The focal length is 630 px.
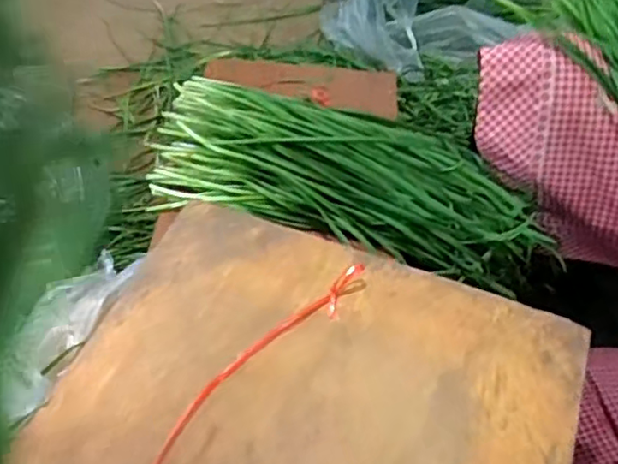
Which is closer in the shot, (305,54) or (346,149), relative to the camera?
(346,149)

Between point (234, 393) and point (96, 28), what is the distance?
133.8cm

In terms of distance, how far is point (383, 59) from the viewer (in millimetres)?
1313

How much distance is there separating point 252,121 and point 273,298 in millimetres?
294

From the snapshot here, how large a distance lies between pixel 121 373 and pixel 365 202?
0.350m

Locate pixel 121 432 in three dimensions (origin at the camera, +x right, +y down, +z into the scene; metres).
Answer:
(-0.141, 0.151, 0.475)

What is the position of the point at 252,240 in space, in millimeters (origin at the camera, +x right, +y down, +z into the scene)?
(-52, 8, 592)

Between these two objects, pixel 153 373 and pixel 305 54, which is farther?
pixel 305 54

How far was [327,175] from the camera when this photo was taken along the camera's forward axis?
2.454 ft

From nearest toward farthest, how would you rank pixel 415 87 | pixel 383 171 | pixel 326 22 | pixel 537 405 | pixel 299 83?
pixel 537 405, pixel 383 171, pixel 299 83, pixel 415 87, pixel 326 22

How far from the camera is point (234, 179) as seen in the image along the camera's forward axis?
0.776 meters

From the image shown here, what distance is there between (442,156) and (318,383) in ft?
1.231

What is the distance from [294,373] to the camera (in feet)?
1.658

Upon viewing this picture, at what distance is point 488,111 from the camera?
27.69 inches

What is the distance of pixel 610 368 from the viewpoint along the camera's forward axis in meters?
0.680

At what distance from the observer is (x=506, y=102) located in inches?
27.41

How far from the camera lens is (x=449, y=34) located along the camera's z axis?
4.749 ft

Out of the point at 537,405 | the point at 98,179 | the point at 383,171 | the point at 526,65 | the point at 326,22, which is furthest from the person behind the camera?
the point at 326,22

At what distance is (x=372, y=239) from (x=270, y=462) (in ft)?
1.072

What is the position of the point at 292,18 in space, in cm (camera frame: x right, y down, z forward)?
(-4.3, -55.0, 163.1)

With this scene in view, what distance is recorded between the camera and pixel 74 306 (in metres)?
0.568

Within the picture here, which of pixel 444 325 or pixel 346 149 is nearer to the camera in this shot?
pixel 444 325

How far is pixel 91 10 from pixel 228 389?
139.5 centimetres
